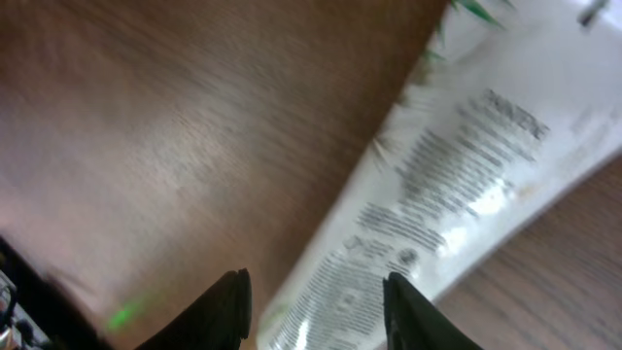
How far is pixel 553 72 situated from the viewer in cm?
9.9

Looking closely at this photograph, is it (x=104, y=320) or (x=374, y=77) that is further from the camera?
(x=104, y=320)

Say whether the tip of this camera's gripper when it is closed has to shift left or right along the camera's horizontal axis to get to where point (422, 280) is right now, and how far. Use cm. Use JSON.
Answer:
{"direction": "right", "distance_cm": 4.9}

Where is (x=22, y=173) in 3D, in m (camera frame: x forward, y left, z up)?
(0.312, 0.285, 0.001)

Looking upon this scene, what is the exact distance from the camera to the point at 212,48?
0.168 metres

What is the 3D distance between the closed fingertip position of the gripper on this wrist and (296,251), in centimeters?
8.6

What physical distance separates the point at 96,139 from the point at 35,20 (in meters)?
0.097

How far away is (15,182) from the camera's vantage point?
0.326 metres

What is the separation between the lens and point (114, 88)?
0.702 ft

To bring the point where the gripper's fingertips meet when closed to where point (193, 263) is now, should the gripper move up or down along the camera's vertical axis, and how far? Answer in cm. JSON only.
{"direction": "down", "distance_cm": 3.0}

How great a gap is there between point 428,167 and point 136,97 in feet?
0.614

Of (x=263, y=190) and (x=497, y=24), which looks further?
(x=263, y=190)

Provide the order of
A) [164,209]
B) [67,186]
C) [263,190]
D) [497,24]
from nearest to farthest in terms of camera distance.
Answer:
[497,24] → [263,190] → [164,209] → [67,186]

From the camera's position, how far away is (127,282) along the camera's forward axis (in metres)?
0.278

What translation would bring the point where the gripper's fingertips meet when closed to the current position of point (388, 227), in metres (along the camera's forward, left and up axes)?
(0.036, -0.033, 0.013)

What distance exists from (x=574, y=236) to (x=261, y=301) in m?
0.168

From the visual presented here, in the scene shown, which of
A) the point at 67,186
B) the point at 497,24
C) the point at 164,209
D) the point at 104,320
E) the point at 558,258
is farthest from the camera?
the point at 104,320

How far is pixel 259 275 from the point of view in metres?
0.200

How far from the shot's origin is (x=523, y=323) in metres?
0.134

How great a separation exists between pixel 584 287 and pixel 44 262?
18.32 inches

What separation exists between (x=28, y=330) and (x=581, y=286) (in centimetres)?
48.2

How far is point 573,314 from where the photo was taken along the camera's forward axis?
125 mm

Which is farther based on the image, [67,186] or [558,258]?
[67,186]

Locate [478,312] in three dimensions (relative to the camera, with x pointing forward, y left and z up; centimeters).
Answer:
(14.2, -7.7, -6.3)

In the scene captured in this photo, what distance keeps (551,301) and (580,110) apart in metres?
0.078

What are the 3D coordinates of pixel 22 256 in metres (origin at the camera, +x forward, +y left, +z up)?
(0.373, 0.340, -0.098)

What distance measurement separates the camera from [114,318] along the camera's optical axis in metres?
0.309
